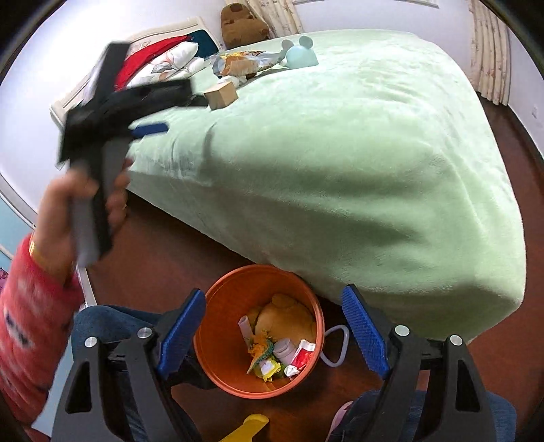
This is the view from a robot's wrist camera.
Prompt: Can you tell if point (149, 208) is closer to the camera than point (151, 121)? (yes/no)
Response: No

Prompt: Is point (420, 190) more in the foreground than point (247, 177)? (yes/no)
Response: Yes

Prompt: please estimate depth for point (109, 142)
Answer in a sentence.
Response: Point (109, 142) sits about 5.1 inches away.

Prompt: Looking at this photo, would you say point (145, 99) is nearer to the camera than point (254, 393)? (yes/no)
Response: Yes

Prompt: how far point (151, 121) from point (420, 190)
Tell me briefly.
Response: Straight line: 24.4 inches.

